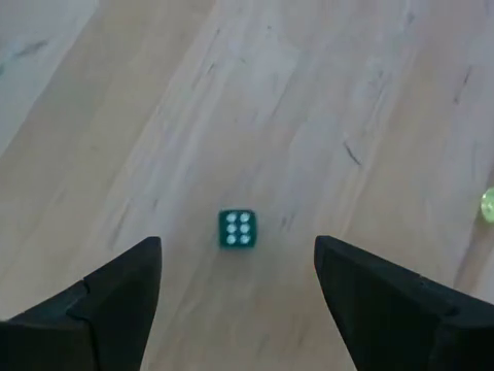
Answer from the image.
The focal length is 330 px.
> How far does the arm still need to advance before the fingertips are even with the tiny green die? (in m)
0.014 m in the pointing direction.
